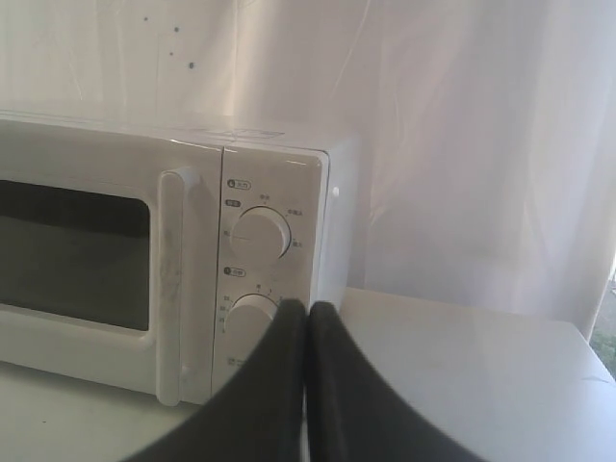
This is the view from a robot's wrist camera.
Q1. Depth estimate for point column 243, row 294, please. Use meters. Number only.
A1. 0.390

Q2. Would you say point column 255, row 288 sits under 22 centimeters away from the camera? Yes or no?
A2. No

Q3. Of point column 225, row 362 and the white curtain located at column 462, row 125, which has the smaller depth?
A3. point column 225, row 362

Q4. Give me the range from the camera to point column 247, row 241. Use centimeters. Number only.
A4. 36.8

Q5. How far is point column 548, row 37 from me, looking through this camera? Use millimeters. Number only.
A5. 677

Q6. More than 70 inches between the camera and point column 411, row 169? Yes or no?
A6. No

